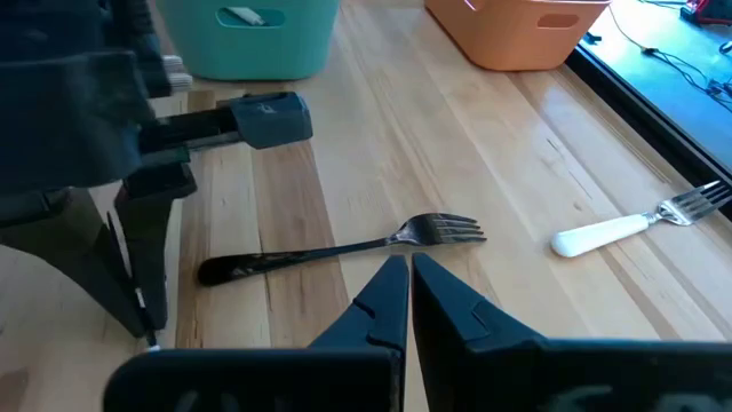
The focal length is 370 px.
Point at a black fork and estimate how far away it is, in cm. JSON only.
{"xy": [342, 248], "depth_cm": 22.4}
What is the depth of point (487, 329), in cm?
6.3
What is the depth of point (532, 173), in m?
0.30
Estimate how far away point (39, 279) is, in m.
0.19
